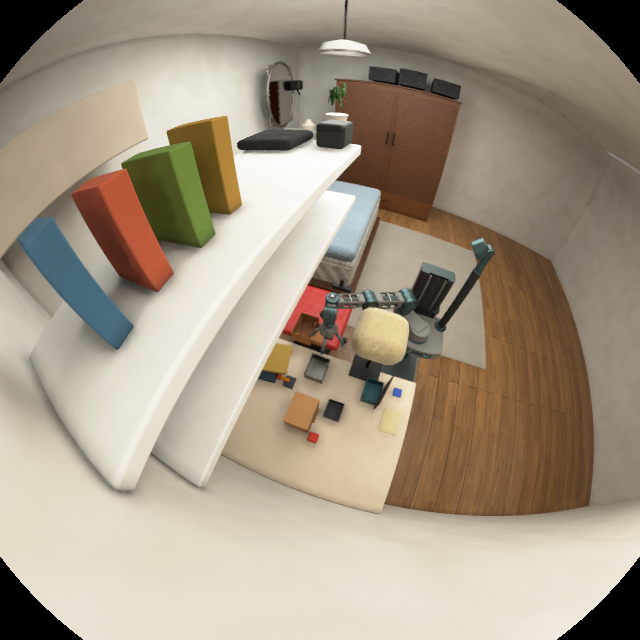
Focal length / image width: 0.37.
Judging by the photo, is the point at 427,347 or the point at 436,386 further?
the point at 436,386

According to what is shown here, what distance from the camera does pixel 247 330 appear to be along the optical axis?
62.2cm

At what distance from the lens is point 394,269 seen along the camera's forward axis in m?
2.985

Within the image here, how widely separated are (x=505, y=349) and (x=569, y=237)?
3.735 m

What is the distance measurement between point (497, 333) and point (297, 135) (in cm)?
304.0

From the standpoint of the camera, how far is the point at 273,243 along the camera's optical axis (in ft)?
1.459

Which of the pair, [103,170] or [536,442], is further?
[536,442]

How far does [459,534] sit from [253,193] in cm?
142.9

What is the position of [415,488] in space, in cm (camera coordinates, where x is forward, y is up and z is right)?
(157.5, -143.2, 81.2)

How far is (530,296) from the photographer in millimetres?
2876

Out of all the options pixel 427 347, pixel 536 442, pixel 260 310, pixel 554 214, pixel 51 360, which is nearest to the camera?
pixel 51 360

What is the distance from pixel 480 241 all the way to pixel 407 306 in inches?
22.56

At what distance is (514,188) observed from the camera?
9.867ft

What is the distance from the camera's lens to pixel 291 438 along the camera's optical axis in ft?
3.802

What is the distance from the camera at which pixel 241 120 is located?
2318mm

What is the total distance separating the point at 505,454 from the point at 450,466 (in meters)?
0.707

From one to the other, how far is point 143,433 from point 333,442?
1.094m

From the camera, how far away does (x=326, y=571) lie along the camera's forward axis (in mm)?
219

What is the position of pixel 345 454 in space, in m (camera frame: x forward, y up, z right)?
(1.114, -0.703, 0.133)

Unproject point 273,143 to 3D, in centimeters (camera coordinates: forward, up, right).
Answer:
(73.3, 67.5, -17.8)

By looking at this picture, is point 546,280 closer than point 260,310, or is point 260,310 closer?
point 260,310

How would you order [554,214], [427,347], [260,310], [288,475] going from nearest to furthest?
[260,310]
[288,475]
[427,347]
[554,214]

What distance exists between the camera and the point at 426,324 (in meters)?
1.384
